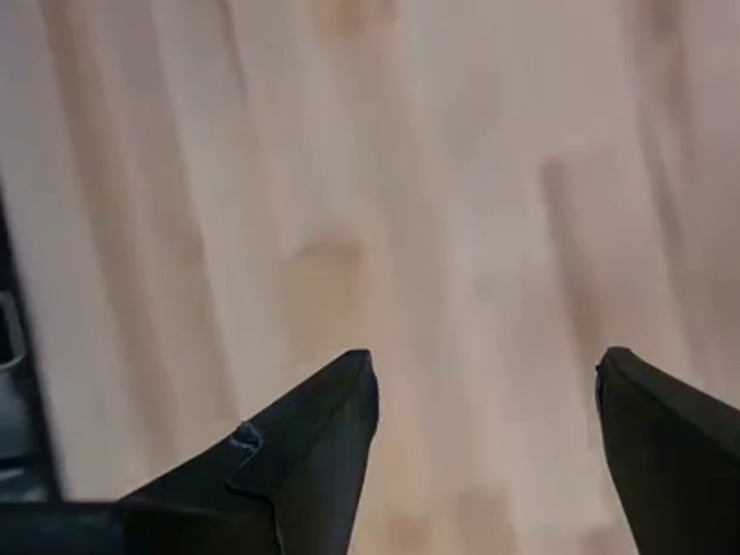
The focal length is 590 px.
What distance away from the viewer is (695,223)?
21.4 centimetres

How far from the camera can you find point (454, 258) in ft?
0.85

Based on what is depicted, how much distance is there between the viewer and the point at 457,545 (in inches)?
10.48

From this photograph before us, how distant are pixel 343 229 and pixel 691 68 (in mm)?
163

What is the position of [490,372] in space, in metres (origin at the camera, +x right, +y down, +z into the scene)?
(0.053, 0.042, 0.255)

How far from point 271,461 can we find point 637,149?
207mm

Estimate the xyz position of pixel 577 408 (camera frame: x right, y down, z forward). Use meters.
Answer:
(0.087, 0.055, 0.238)

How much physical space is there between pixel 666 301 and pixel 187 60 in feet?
0.86

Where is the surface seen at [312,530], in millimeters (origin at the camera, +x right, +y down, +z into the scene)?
(-7, 30, 71)

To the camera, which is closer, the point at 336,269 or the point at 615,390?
the point at 615,390

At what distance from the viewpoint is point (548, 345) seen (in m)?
0.24

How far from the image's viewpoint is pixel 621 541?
0.23 meters

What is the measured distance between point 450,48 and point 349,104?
5.4 cm

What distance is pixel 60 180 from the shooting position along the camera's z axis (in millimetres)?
365

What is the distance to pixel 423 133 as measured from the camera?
263 millimetres

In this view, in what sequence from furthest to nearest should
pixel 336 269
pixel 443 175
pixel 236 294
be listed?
pixel 236 294 > pixel 336 269 > pixel 443 175

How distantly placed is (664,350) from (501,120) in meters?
0.12

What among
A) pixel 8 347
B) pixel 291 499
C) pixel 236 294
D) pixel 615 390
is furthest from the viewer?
pixel 8 347

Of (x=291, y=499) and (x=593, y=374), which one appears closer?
(x=291, y=499)

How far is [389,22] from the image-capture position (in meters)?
0.27

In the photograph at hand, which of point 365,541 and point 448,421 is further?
point 365,541

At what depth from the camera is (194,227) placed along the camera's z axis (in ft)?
1.06

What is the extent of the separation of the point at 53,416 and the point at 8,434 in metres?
0.03
